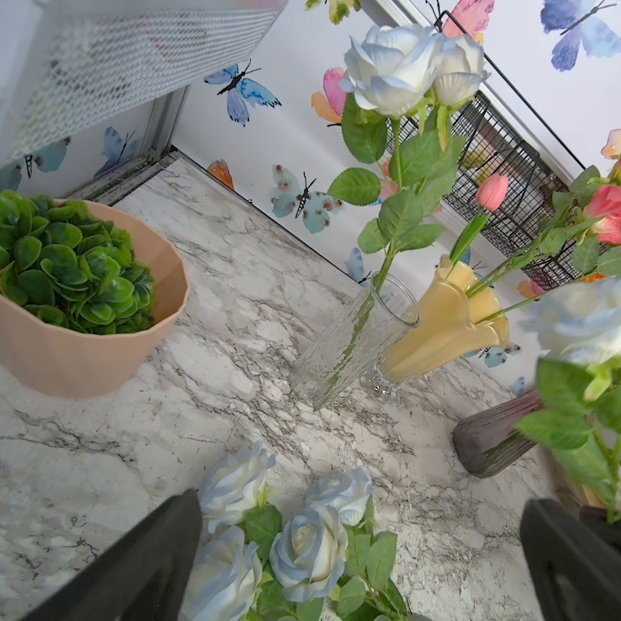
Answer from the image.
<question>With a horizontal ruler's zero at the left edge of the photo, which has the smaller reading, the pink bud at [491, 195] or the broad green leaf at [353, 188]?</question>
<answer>the broad green leaf</answer>
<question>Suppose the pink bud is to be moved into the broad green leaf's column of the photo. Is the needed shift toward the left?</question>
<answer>yes</answer>
